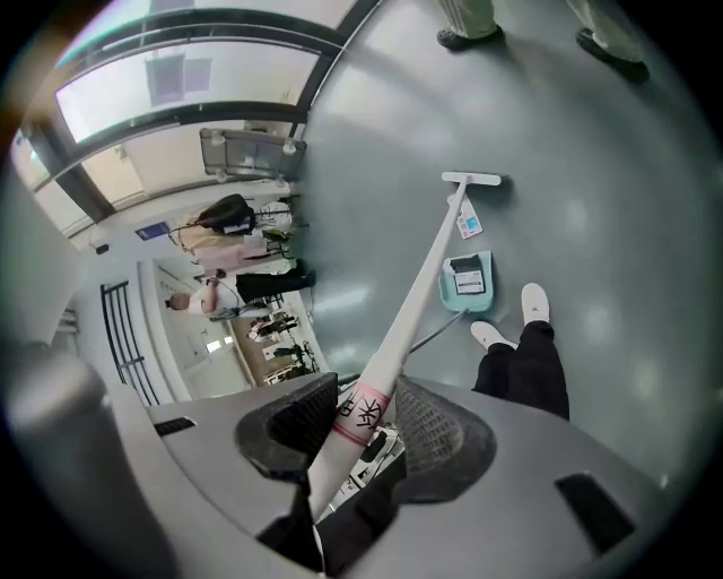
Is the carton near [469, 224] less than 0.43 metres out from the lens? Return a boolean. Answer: false
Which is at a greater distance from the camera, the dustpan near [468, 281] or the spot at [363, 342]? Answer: the spot at [363, 342]
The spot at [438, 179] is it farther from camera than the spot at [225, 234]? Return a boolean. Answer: false
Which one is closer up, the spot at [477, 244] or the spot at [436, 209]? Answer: the spot at [477, 244]
